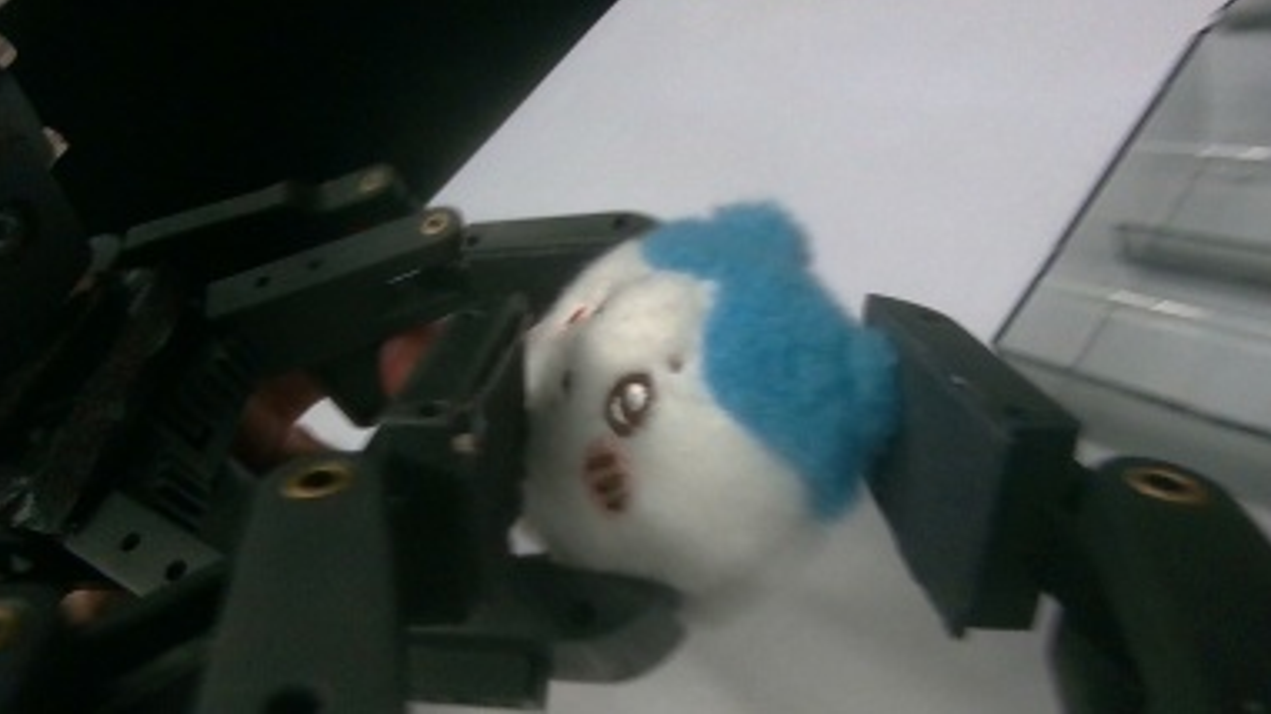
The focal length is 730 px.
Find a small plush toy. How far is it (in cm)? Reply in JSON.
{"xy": [712, 382], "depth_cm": 8.7}
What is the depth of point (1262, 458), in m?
0.145
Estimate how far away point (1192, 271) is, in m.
0.200
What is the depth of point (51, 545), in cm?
10.4
